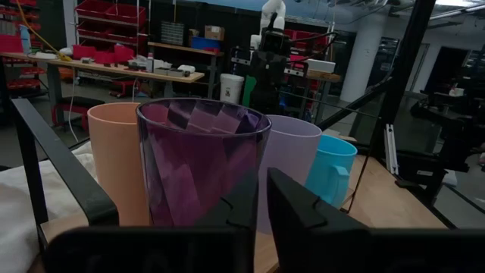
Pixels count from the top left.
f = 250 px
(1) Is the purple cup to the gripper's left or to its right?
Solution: left
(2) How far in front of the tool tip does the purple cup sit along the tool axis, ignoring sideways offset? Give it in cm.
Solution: approximately 3.4 cm
